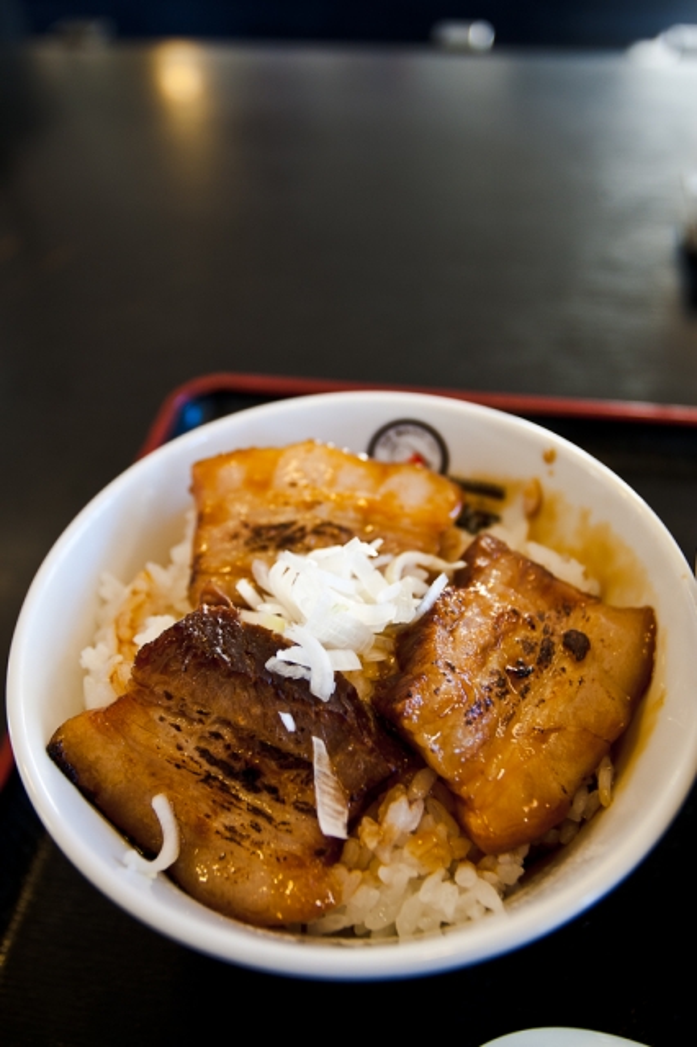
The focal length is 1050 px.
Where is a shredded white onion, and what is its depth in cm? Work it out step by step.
Pixel: (339, 606)
Opposite edges: (246, 620), (462, 565)
Size in pixels = √((462 - 246)² + (620 - 565)²) = 223 px
Physical size ≈ 4.1 cm
Distance = focal length × physical size / size in pixels = 1050 × 4.1 / 223 = 19.3 cm
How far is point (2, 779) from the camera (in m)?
0.208
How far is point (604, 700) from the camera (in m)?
0.184
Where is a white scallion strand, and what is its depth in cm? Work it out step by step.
Pixel: (329, 794)
Opposite edges: (313, 735), (339, 838)
Size in pixels = √((339 - 313)² + (838 - 735)²) = 106 px
Physical size ≈ 1.7 cm
Distance = focal length × physical size / size in pixels = 1050 × 1.7 / 106 = 16.8 cm
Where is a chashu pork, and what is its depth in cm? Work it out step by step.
Pixel: (229, 766)
Opposite edges: (131, 681), (334, 884)
Size in pixels = √((334 - 131)² + (884 - 681)²) = 287 px
Physical size ≈ 4.8 cm
Distance = focal length × physical size / size in pixels = 1050 × 4.8 / 287 = 17.6 cm
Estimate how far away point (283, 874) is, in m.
0.166
